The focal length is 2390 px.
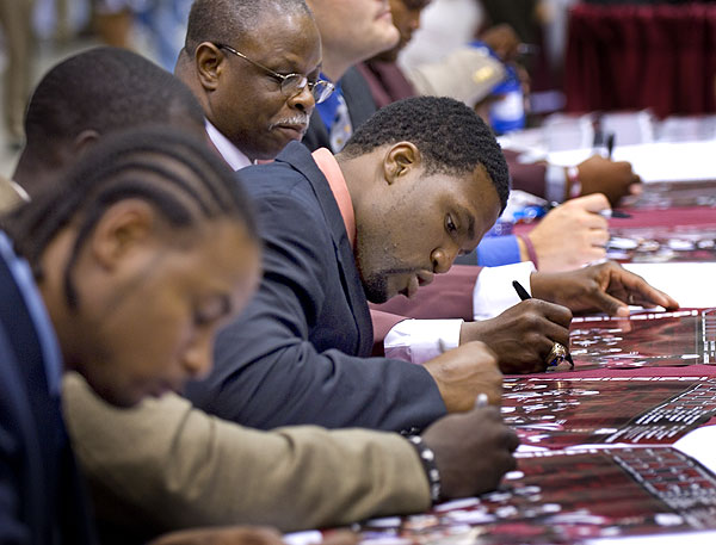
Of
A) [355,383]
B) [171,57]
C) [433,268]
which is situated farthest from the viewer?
[171,57]

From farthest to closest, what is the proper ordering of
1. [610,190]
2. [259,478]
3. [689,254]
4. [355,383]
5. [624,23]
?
[624,23]
[610,190]
[689,254]
[355,383]
[259,478]

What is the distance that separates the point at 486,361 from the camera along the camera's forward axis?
9.80ft

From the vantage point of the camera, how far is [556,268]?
502 centimetres

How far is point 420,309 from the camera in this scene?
174 inches

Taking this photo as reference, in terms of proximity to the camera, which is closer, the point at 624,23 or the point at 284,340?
the point at 284,340

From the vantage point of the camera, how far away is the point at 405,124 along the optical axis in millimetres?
3588

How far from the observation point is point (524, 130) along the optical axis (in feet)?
30.8

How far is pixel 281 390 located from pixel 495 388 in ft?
1.17

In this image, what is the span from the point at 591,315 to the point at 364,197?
44.8 inches

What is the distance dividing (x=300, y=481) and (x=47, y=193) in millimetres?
472

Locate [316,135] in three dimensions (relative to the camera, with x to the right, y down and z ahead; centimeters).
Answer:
(-10, -32, 552)

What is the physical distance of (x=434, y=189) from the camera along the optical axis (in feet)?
11.2

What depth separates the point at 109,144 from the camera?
211cm

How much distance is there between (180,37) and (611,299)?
33.6ft

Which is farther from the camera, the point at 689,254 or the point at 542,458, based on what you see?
the point at 689,254

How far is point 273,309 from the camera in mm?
2836

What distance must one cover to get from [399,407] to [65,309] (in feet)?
2.96

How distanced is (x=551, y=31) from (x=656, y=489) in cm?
1128

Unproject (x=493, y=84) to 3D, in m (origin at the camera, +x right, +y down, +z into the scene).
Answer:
(0.47, -0.66, 8.33)

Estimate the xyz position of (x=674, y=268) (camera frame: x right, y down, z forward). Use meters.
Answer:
(0.66, -0.01, 4.98)

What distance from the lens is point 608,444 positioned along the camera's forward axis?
9.65ft
